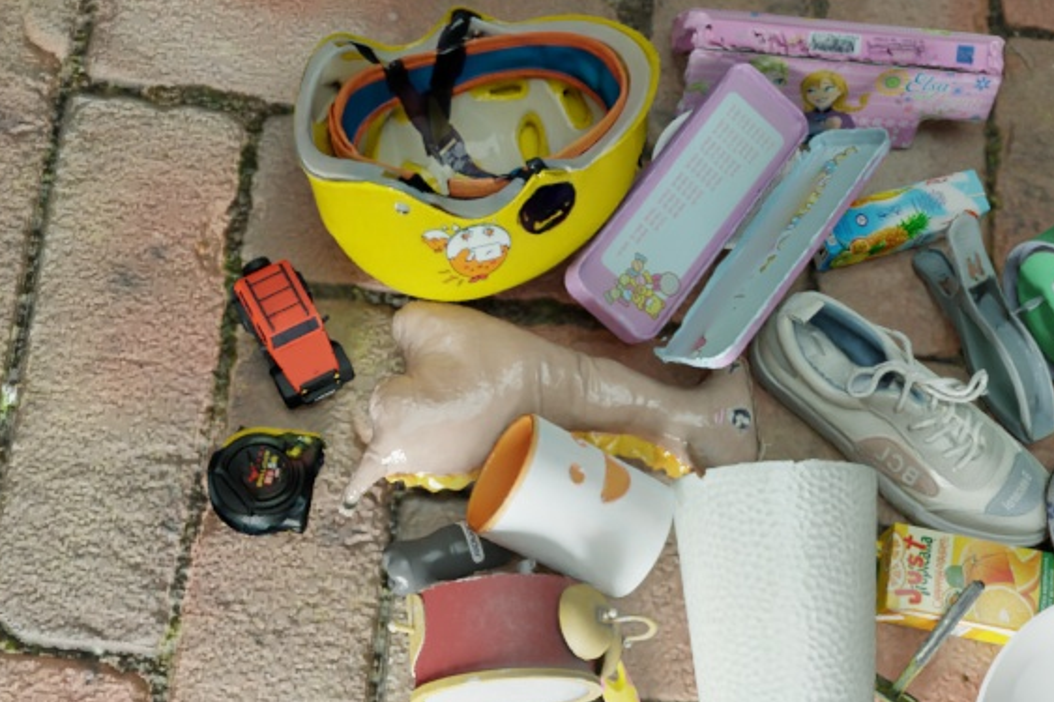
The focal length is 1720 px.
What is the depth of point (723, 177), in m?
1.19
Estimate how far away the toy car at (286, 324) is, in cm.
113.7
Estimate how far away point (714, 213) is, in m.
1.11
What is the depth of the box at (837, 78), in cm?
123.0
